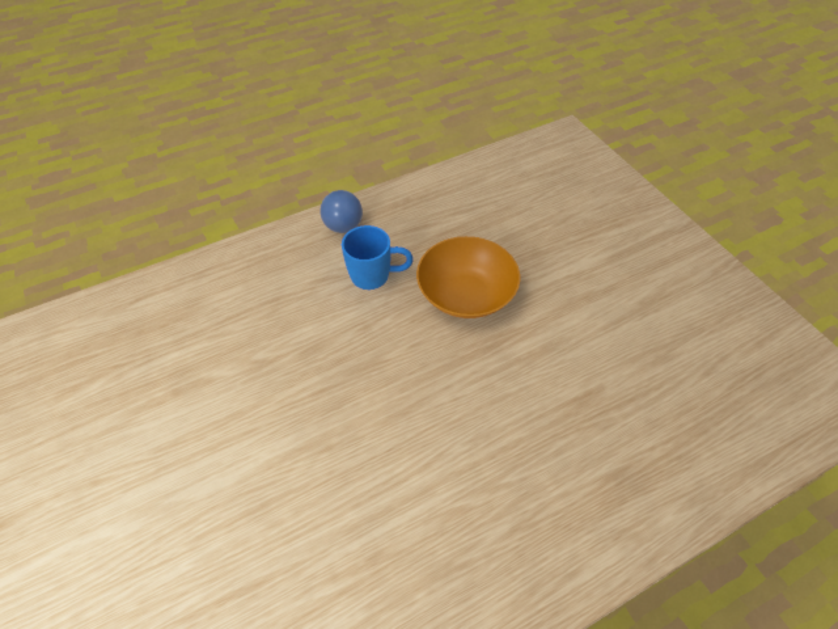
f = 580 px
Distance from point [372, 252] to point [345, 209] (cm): 8.2 cm
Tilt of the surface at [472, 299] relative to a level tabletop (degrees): 0°
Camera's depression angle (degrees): 54°
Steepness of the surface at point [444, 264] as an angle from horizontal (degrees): 46°
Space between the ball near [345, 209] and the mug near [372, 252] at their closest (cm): 4.8 cm
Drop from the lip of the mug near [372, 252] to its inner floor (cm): 7.0 cm
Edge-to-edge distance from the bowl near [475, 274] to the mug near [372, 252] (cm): 1.1 cm
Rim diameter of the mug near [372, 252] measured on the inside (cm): 6.6 cm
